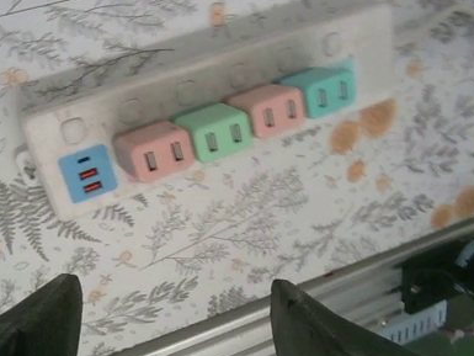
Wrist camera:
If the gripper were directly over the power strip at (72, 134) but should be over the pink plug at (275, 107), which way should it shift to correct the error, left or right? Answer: right
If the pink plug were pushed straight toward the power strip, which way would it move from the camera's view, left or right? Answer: left
